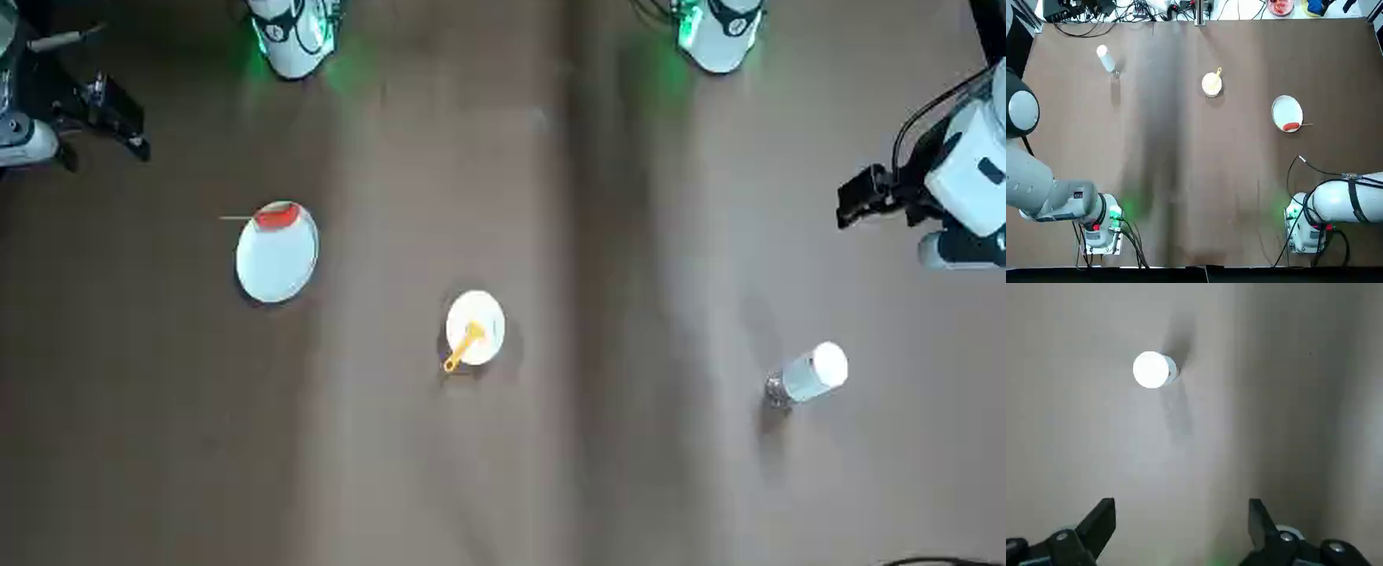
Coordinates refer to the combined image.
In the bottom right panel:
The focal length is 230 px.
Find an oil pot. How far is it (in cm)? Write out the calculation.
Position in the image: (1151, 370)
Opposite edges: (1156, 352), (1156, 388)
Size in the image = 388 - 352 = 36 px
Physical size ≈ 5.8 cm
Depth = focal length * physical size / size in the image = 230 * 5.8 / 36 = 37.1 cm
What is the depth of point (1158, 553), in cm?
67.6
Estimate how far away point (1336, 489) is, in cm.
61.2
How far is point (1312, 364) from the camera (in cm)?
53.5
